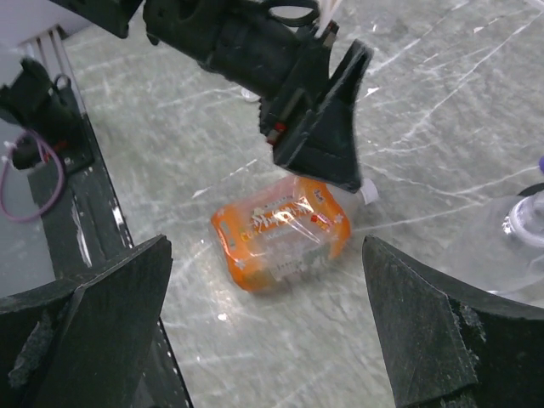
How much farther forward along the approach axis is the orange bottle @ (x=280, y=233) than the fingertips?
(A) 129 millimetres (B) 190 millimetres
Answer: (A) 129 millimetres
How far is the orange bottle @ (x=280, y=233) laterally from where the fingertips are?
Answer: right: 7 millimetres
